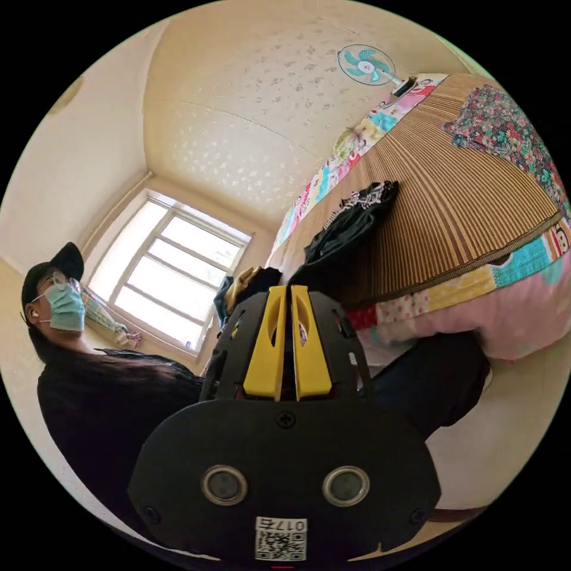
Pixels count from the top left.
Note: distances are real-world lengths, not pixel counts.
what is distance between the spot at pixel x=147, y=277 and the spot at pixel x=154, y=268 0.19m
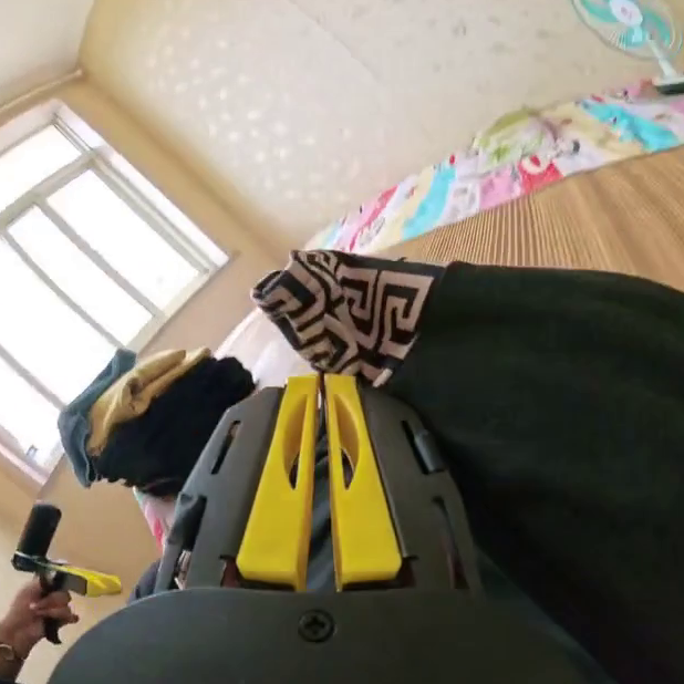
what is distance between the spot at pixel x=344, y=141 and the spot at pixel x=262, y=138 0.58m
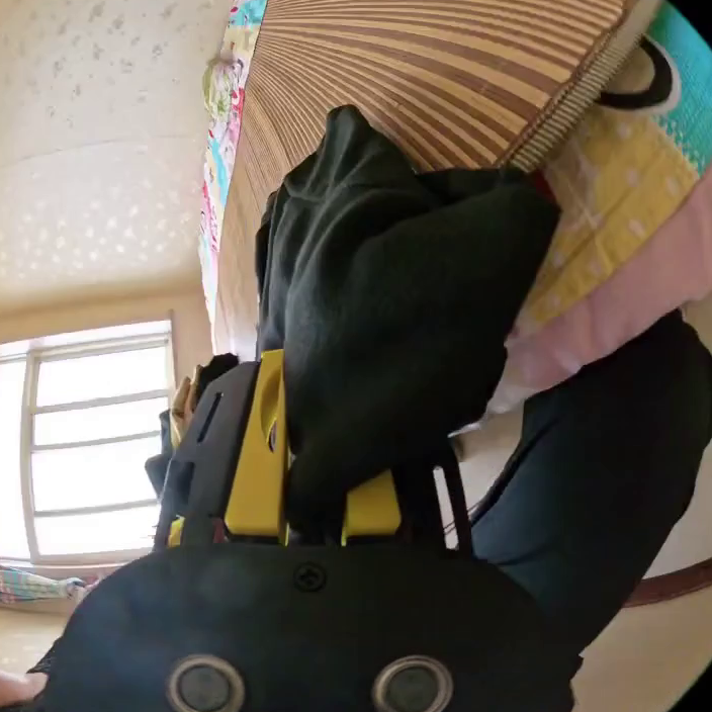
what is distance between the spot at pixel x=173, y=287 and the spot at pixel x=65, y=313 1.19m
